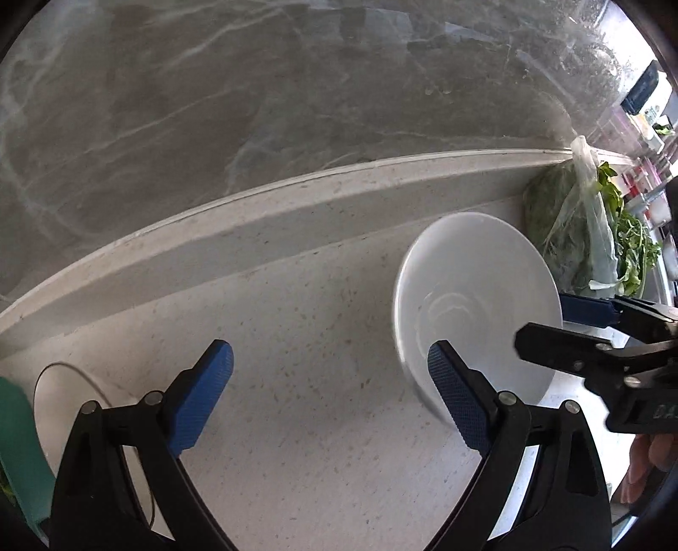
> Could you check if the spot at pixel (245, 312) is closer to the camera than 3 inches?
No.
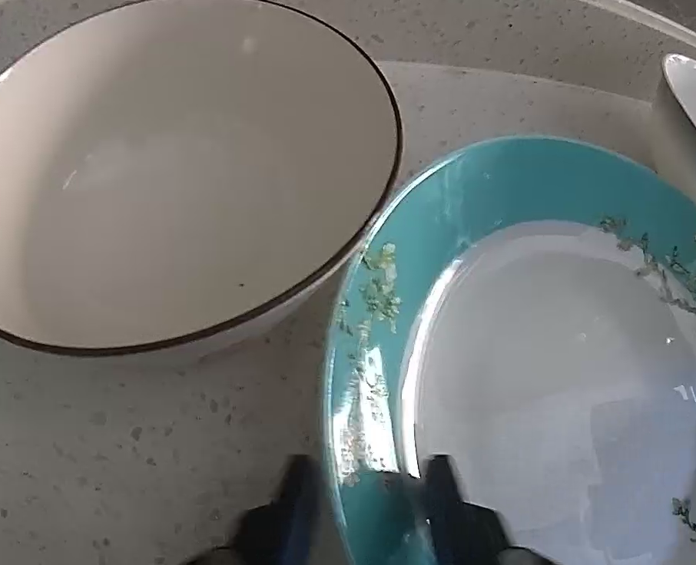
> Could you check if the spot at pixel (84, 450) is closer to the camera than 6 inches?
Yes.
